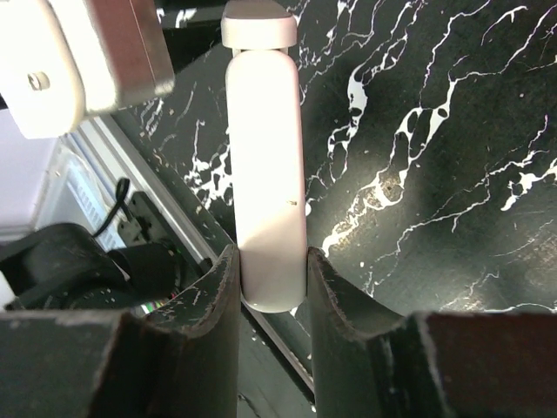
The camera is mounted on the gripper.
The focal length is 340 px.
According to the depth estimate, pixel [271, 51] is 12 cm from the camera.
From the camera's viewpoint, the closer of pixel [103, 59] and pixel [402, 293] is pixel [103, 59].
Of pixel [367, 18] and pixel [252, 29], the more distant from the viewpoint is pixel [367, 18].
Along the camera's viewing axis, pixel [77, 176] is 49 cm out.
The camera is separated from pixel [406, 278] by 24 cm.
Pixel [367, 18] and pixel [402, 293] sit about 20 cm from each other.
